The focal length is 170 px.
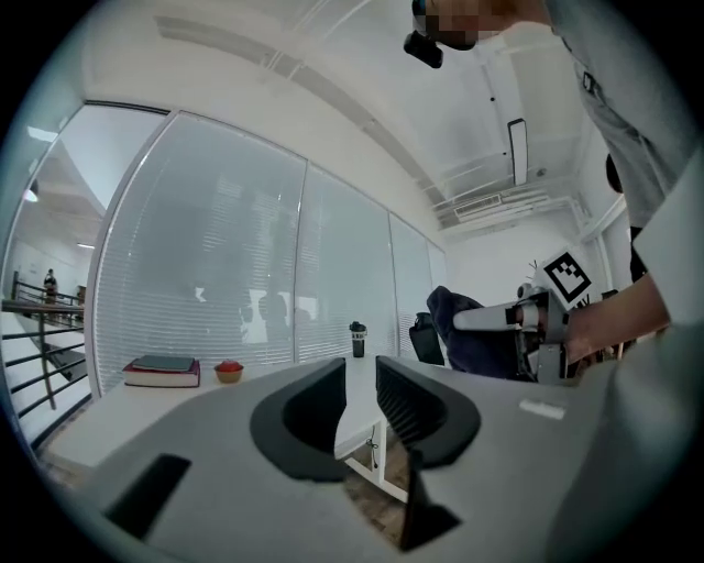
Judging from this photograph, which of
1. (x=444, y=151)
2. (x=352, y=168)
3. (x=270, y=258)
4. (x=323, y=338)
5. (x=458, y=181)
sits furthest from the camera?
(x=458, y=181)

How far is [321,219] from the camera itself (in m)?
1.212

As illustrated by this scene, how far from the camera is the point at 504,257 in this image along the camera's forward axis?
2.541 metres

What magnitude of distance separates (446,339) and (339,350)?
1.044 metres

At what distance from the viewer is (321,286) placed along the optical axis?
3.679 ft

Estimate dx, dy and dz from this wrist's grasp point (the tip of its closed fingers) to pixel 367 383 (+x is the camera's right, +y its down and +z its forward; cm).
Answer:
(4.3, 35.2, 47.3)

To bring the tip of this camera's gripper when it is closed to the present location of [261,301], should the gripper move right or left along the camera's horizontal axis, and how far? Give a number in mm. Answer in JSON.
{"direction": "left", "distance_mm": 522}

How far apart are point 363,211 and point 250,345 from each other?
4.795ft

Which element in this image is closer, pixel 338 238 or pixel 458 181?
pixel 338 238

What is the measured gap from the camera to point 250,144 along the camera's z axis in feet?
2.811

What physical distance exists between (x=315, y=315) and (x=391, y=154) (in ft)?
8.370

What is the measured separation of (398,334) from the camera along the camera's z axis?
65.20 inches

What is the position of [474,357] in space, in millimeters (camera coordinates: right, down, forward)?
(150, 98, 169)

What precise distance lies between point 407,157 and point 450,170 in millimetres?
774

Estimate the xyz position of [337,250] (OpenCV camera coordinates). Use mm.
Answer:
(-136, -227, 1267)

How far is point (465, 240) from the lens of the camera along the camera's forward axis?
3.098 metres

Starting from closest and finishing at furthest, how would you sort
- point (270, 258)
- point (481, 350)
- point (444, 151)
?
1. point (481, 350)
2. point (270, 258)
3. point (444, 151)

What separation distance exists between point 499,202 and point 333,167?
2.881 metres

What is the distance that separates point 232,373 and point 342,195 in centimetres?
148.8

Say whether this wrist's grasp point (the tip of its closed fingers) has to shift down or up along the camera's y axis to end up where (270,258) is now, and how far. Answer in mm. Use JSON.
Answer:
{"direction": "up", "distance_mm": 173}

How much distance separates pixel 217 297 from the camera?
68.7 cm

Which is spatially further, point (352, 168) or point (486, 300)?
point (486, 300)

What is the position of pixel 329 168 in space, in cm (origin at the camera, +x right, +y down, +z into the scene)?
(-23.0, -100.8, 133.6)

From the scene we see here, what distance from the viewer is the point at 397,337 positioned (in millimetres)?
1636

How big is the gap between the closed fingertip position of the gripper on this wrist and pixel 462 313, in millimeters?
153

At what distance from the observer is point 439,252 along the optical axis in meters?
2.971

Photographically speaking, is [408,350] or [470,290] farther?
[470,290]
